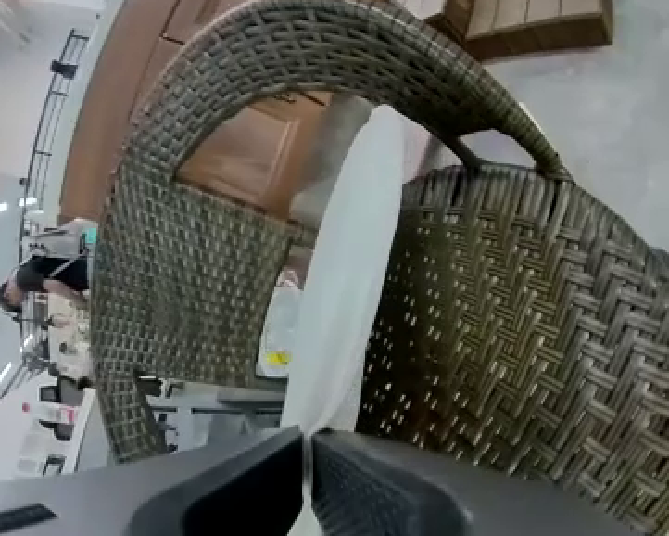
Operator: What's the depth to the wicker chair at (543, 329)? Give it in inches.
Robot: The depth of the wicker chair at (543, 329) is 5.5 in.
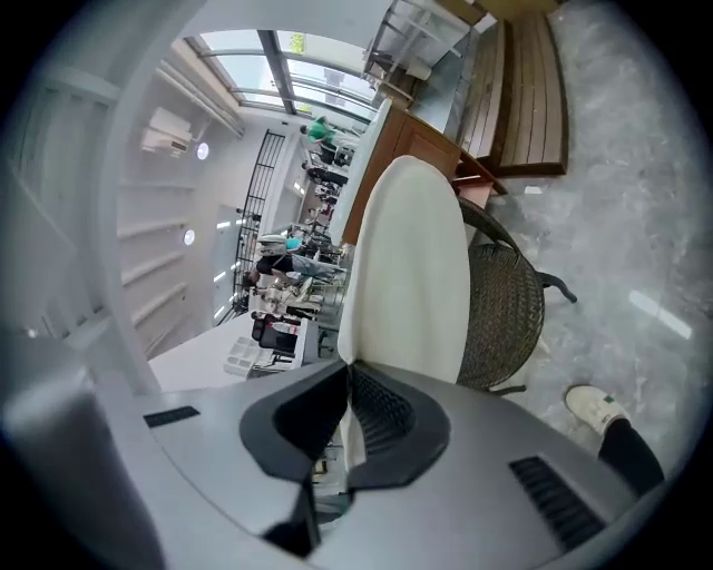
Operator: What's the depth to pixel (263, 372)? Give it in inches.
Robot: The depth of pixel (263, 372) is 86.6 in.
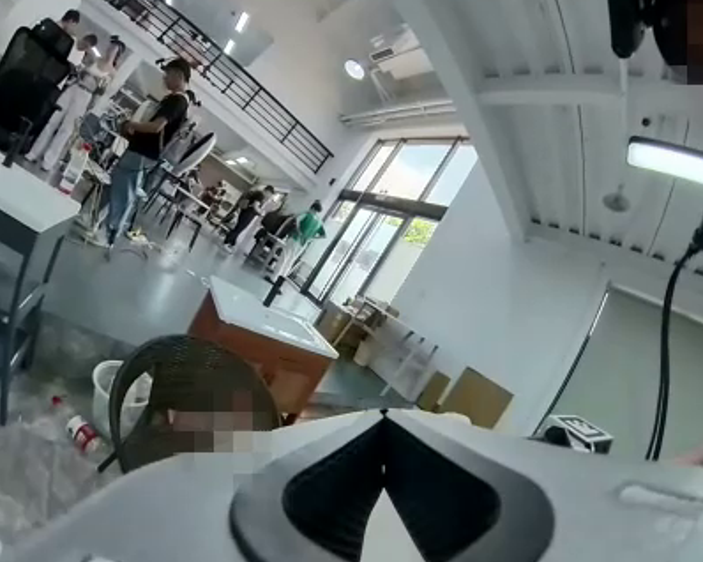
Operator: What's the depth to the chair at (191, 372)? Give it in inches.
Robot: The depth of the chair at (191, 372) is 33.3 in.
